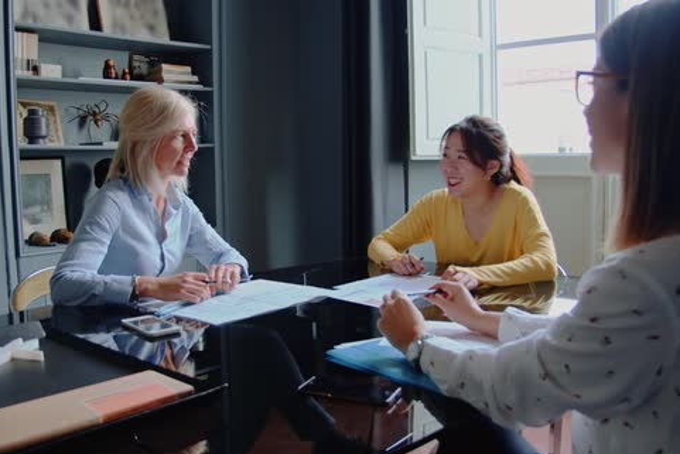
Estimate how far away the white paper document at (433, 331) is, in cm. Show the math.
Endpoints: (380, 338), (497, 342)
True size ≈ 20.4 cm
Size in the image = √((497 - 380)² + (342 - 338)²) = 117 px
Focal length ≈ 690 px
Depth = focal length × true size / size in the image = 690 × 20.4 / 117 = 120.3 cm
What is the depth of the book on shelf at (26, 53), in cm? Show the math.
Endpoints: (26, 31), (26, 74)
True size ≈ 19.0 cm
Size in the image = 74 - 31 = 43 px
Depth = focal length × true size / size in the image = 690 × 19.0 / 43 = 304.9 cm
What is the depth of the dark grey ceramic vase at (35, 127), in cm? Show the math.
Endpoints: (35, 106), (35, 144)
True size ≈ 17.0 cm
Size in the image = 144 - 106 = 38 px
Depth = focal length × true size / size in the image = 690 × 17.0 / 38 = 308.7 cm
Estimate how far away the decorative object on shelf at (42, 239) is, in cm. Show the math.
Endpoints: (26, 242), (54, 242)
True size ≈ 13.0 cm
Size in the image = 54 - 26 = 28 px
Depth = focal length × true size / size in the image = 690 × 13.0 / 28 = 320.4 cm
